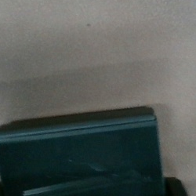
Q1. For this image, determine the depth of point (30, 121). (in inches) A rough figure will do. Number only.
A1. 6

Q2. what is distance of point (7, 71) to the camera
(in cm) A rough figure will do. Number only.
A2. 14

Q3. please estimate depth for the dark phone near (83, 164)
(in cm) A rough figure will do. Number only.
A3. 13

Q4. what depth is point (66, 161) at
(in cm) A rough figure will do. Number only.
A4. 13

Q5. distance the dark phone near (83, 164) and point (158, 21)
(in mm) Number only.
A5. 69

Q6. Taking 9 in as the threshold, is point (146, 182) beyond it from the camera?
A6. No

